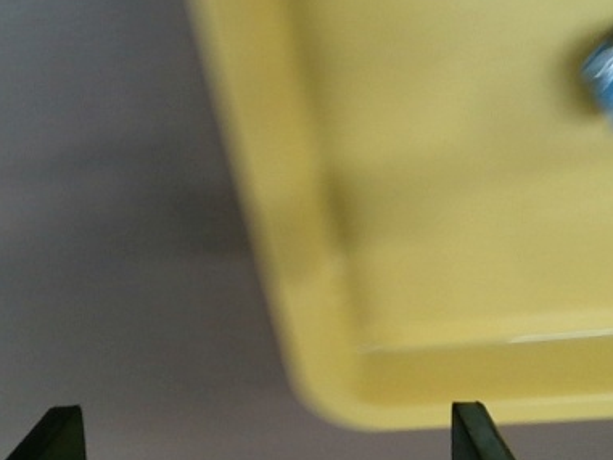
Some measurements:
Operator: Is the point at (337, 179) less than 11 cm from the camera? True or false?
Robot: False.
Operator: Tell me which of the point at (356, 404) and the point at (493, 124) is more distant from the lens.
Robot: point at (356, 404)
Operator: How far are the point at (356, 404) and the point at (488, 200) from each other, in centimetres? Number only.
Robot: 11.3
